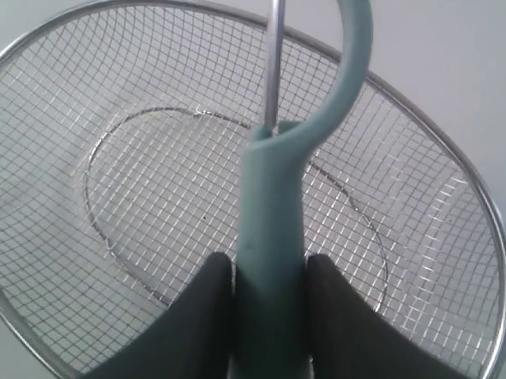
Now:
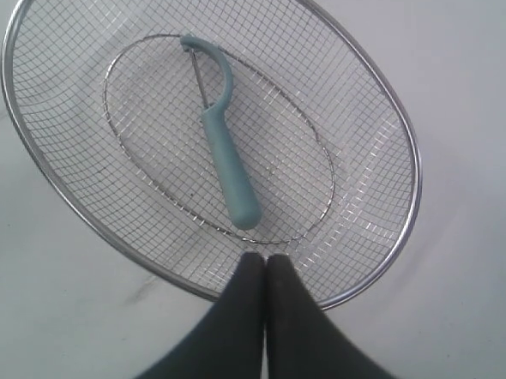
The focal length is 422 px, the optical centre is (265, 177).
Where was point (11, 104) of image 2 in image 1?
out of view
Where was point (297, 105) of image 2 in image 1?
[320, 166]
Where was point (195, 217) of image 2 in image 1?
hidden
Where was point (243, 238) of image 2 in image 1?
hidden
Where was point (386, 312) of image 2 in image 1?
out of view
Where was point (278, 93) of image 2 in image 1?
hidden
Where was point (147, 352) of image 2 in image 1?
out of view
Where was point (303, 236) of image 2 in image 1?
hidden
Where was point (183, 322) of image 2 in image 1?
out of view
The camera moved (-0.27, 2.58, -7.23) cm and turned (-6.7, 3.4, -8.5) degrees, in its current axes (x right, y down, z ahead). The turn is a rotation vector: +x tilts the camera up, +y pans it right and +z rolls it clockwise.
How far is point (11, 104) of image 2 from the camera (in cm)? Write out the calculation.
Match in image 1: out of view, so can't triangulate
Estimated depth ≈ 27.9 cm
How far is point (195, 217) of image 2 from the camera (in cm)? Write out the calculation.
Match in image 1: hidden, so can't triangulate
Estimated depth ≈ 33.2 cm
